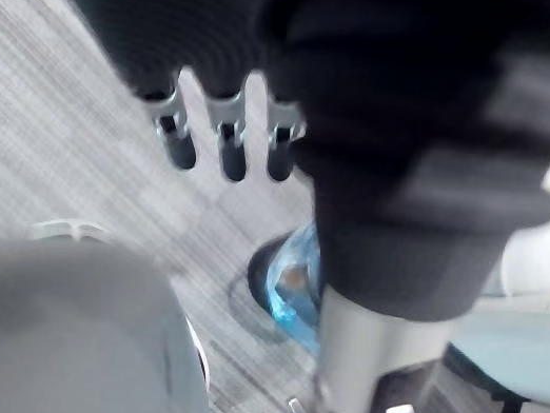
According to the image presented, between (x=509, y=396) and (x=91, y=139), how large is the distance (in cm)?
136.4

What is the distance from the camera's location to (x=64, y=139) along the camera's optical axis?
56.4 cm

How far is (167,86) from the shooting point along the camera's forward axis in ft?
0.345

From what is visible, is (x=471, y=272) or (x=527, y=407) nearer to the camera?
(x=471, y=272)

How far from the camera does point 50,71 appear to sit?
0.574m

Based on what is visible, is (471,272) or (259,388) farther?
(259,388)

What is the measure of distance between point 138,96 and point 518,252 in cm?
68.2

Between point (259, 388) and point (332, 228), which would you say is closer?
point (332, 228)

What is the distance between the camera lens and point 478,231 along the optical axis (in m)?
0.060

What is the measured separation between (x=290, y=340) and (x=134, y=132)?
0.529m

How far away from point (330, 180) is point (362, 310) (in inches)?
1.48

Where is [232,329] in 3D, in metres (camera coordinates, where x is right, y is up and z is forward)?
(-0.084, -0.245, 0.634)

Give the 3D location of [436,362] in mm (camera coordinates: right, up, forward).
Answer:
(52, -50, 98)

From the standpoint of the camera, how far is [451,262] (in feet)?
0.212

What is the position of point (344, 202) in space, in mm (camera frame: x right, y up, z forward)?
(14, 1, 66)

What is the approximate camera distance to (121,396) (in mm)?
193

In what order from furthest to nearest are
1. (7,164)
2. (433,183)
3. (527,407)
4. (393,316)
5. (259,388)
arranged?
1. (527,407)
2. (259,388)
3. (7,164)
4. (393,316)
5. (433,183)

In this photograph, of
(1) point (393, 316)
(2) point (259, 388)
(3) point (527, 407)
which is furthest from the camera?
(3) point (527, 407)

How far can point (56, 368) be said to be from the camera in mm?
179

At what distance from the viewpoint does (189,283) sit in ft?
2.008

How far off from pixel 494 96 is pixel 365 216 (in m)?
0.030

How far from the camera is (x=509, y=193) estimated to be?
57 millimetres

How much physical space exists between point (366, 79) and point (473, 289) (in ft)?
0.187
